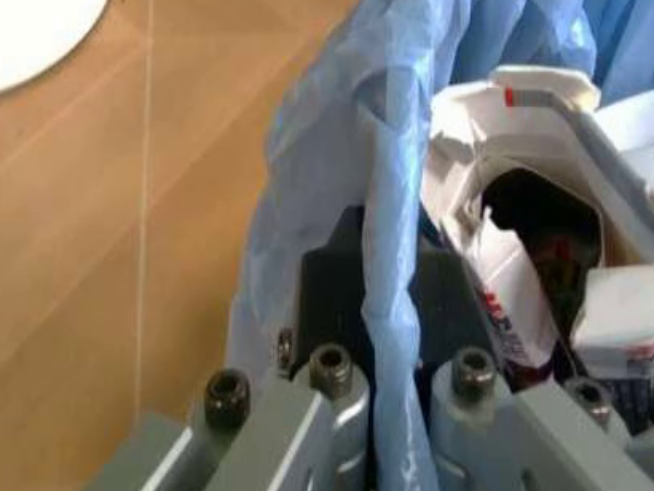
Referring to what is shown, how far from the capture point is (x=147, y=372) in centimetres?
46.3

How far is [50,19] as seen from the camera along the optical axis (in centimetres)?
56.2

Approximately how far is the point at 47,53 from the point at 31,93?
38 millimetres

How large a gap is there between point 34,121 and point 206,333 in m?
0.275

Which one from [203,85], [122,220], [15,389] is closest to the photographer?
[15,389]

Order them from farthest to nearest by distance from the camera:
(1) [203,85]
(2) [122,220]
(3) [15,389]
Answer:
(1) [203,85] → (2) [122,220] → (3) [15,389]

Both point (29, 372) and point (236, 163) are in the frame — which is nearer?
point (29, 372)

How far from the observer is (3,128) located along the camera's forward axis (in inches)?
21.83

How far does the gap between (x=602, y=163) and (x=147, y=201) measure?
0.469 metres

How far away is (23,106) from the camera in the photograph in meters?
0.570

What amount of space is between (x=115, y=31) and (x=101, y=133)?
12.8cm

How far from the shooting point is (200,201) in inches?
21.33

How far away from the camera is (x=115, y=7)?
2.143ft

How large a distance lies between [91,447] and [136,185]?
0.673ft

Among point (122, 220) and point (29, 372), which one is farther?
point (122, 220)

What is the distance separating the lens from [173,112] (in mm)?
591

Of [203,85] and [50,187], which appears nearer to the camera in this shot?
[50,187]

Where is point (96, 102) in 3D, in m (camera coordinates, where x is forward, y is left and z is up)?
(0.585, 0.261, 0.121)

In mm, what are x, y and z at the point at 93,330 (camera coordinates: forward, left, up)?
(473, 213, -58)

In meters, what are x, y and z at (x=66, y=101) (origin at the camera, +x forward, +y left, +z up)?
(0.580, 0.293, 0.122)

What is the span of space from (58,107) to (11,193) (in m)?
0.094

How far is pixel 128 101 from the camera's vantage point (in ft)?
1.936

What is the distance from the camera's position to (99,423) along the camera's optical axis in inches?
17.36
